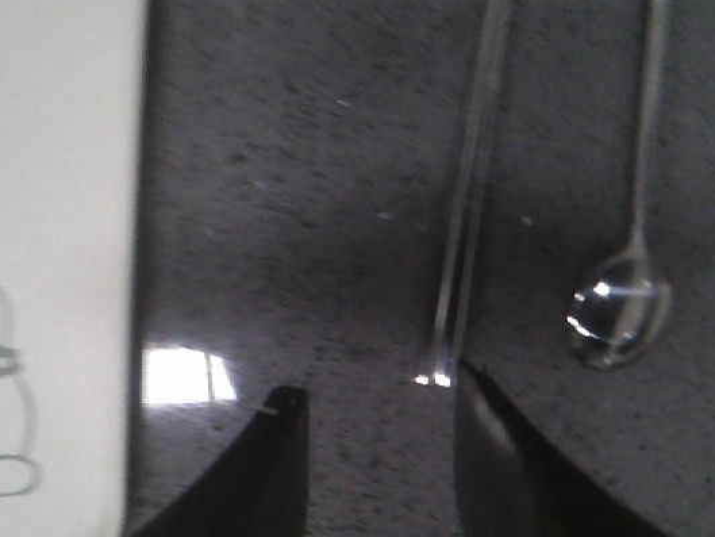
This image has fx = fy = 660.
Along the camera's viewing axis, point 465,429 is 10.7 centimeters out.
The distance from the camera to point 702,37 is 24.7 centimeters.
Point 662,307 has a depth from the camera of 25.1 centimeters.
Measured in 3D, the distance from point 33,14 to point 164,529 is 19.7 centimeters.
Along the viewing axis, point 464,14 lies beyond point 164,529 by 16.2 centimeters.
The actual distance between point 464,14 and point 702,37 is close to 9.2 centimeters.
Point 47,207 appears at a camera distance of 21.9 centimeters.
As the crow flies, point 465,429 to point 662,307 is 17.4 centimeters.
